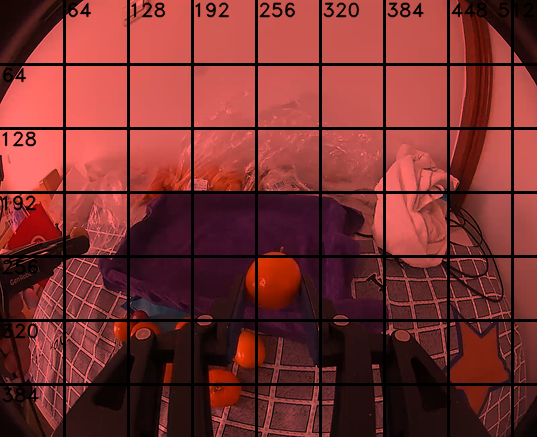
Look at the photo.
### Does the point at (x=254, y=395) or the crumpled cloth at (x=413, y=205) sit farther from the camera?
crumpled cloth at (x=413, y=205)

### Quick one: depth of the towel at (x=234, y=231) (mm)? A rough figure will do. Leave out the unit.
325

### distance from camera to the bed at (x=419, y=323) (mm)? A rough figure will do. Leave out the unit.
188

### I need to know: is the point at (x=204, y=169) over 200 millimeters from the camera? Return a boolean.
True

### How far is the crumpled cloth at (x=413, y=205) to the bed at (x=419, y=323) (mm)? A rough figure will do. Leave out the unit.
158

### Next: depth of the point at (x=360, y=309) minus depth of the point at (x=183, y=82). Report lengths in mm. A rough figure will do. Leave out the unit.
-171

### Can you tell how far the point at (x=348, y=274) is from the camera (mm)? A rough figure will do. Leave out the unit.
231

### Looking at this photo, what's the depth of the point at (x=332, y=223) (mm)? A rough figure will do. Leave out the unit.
289

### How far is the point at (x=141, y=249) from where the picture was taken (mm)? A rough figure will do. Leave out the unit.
300

